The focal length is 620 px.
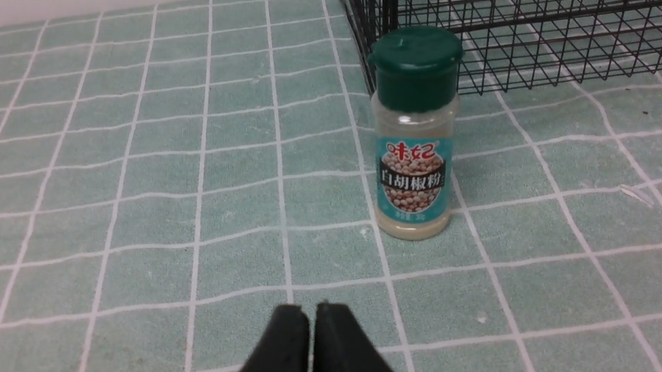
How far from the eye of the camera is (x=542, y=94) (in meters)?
0.40

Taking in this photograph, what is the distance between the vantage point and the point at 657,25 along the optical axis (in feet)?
1.50

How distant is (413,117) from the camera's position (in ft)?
0.86

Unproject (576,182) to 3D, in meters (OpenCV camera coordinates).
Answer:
(0.129, -0.002, 0.337)

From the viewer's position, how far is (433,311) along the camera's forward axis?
279mm

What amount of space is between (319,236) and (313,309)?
0.151ft

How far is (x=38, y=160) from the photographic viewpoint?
0.38 meters

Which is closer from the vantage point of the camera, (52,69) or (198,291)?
(198,291)

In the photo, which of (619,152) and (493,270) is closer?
(493,270)

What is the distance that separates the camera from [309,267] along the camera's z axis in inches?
11.85

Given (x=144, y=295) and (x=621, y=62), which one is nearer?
(x=144, y=295)

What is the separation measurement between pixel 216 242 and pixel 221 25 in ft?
0.80

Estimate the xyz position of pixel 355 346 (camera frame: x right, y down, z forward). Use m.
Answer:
(0.004, 0.025, 0.096)

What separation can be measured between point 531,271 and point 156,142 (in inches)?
9.15

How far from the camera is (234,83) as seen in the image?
17.01 inches

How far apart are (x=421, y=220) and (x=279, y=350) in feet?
0.70

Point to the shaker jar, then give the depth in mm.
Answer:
(414,138), 270 mm

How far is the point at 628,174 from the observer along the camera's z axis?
0.34 m
